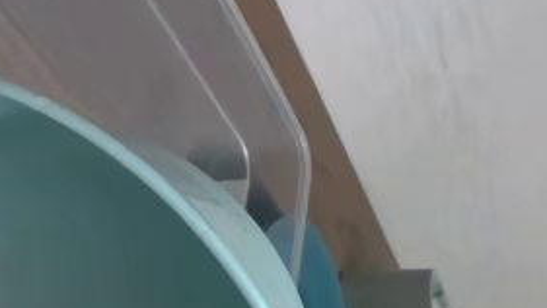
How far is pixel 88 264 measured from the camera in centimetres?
12.9

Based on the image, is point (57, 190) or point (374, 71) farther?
point (374, 71)

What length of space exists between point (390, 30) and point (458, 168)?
22.4 cm

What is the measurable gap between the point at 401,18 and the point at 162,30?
0.365m

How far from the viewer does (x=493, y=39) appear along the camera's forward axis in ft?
2.009

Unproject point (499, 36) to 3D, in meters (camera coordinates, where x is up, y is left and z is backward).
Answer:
(0.112, -0.217, -0.607)

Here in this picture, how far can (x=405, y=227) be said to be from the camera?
86.3 cm

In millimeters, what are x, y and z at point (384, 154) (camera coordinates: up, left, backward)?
(-2, -134, -757)

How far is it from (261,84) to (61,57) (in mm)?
96

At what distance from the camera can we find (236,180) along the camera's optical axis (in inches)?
14.01

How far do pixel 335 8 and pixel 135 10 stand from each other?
35.2 cm

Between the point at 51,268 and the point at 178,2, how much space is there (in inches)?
6.84

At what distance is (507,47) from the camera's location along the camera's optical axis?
2.021ft

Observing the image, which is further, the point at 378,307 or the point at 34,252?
the point at 378,307

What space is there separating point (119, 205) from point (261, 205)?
8.71 inches

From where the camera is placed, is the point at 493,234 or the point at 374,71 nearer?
the point at 374,71

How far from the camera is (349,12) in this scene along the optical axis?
61.3 centimetres

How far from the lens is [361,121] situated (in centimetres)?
72.0

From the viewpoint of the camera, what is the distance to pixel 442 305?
0.701m

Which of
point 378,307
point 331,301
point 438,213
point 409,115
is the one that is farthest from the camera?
point 438,213

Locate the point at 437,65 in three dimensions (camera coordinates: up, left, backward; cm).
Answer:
(8.9, -16.6, -64.4)

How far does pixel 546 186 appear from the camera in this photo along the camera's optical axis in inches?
29.84

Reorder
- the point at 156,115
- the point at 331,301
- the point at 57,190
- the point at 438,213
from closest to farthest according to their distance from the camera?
the point at 57,190, the point at 156,115, the point at 331,301, the point at 438,213
